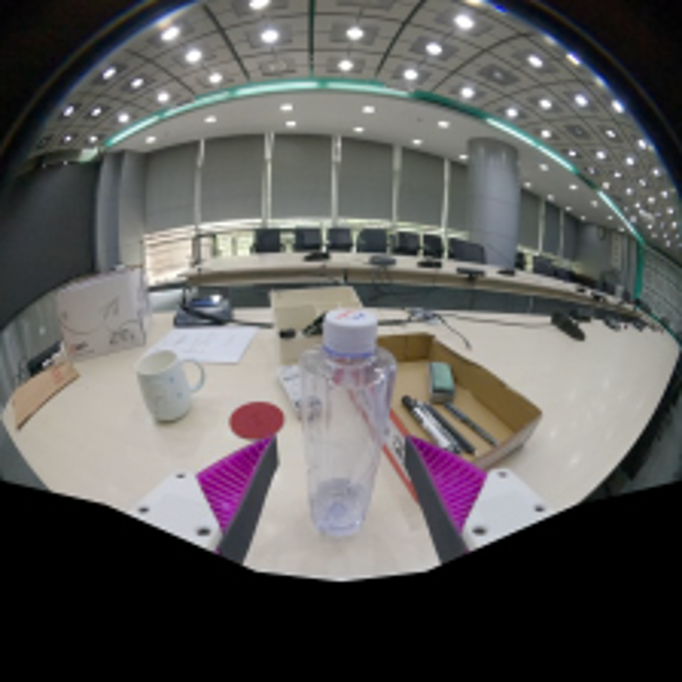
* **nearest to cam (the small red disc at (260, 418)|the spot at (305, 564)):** The spot at (305, 564)
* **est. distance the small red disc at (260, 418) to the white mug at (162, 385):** 16.8 centimeters
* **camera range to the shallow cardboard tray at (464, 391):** 49.5 centimeters
